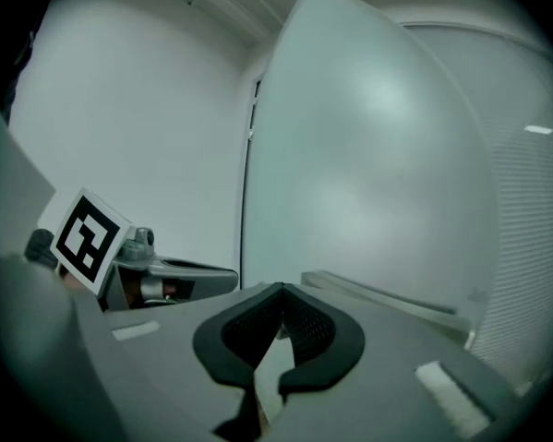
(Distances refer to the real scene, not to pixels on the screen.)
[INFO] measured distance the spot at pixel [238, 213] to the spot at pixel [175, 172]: 15.5 inches
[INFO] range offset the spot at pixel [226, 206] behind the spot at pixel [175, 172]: 6.7 inches
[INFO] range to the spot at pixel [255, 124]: 30.5 inches
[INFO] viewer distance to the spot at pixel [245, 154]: 31.3 inches
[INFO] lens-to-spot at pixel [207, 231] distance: 27.6 inches
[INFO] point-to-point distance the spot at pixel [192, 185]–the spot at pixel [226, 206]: 8.4 inches
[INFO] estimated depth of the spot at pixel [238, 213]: 30.2 inches
